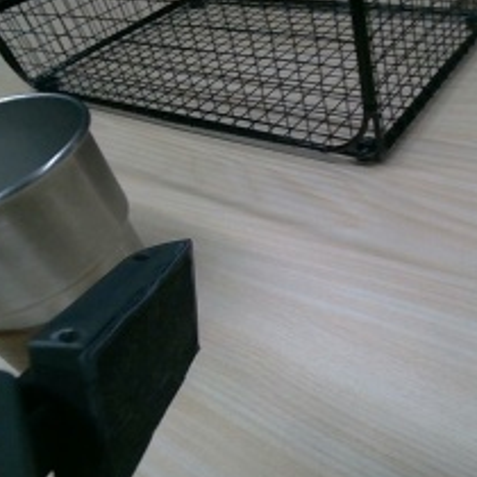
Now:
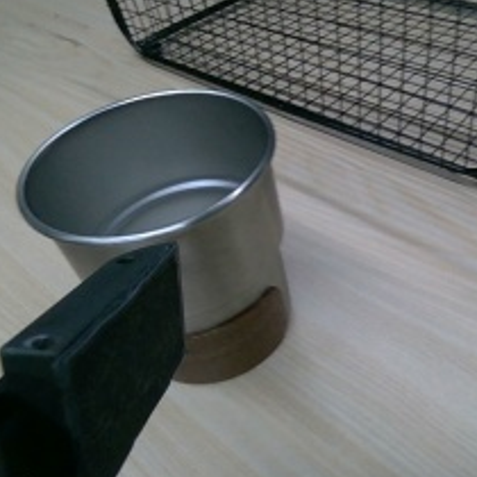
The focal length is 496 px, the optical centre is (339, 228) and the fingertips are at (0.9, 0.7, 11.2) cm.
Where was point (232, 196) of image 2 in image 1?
[42, 170]
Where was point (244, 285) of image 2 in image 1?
[86, 266]
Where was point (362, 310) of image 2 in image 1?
[232, 289]
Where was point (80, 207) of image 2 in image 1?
out of view
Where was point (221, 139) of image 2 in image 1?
[52, 138]
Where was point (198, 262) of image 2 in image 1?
[28, 240]
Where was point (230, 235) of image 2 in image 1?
[56, 213]
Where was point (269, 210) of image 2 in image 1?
[93, 186]
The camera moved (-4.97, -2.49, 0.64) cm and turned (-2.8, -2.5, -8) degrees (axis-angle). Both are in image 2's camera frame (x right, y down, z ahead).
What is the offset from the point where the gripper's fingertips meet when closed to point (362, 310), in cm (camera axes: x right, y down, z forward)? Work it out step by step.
In image 1: (232, 289)
Lens distortion: small
With the camera's turn undone = (232, 289) rotated by (2.8, 2.5, 8) degrees = (249, 250)
Disparity in x = 249 − 362 = -113 px
Pixels from centre = 249 − 339 = -90 px
Depth = (focal length × move right − pixels from centre × move ahead) ÷ disparity = (496 × (-4.97) − (-90) × 0.64) ÷ (-113) = (-2465.12 − (-57.6)) ÷ (-113) = -2407.52 ÷ (-113) = 21.3 cm
Right of the camera = (x − centre x) × depth ÷ focal length = (362 − 339) × 21.3 ÷ 496 = 1.0 cm
Down from the camera = (y − centre y) × depth ÷ focal length = (310 − 228) × 21.3 ÷ 496 = 3.5 cm
From the fingertips = (right, down, depth) − fingertips = (1.0, 3.5, 21.3) − (0.9, 0.7, 11.2) = (0.1, 2.8, 10.1) cm
If I closed now, would that point be between the fingertips? no
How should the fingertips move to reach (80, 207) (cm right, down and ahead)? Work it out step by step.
In image 1: out of view, so can't triangulate
Estimated depth ≈ 17.7 cm
Right of the camera = (x − centre x) × depth ÷ focal length = (80 − 339) × 17.7 ÷ 496 = -9.2 cm
Down from the camera = (y − centre y) × depth ÷ focal length = (207 − 228) × 17.7 ÷ 496 = -0.7 cm
From the fingertips = (right, down, depth) − fingertips = (-9.2, -0.7, 17.7) − (0.9, 0.7, 11.2) = (-10.1, -1.4, 6.5) cm
If I closed now, would that point be between the fingertips? no
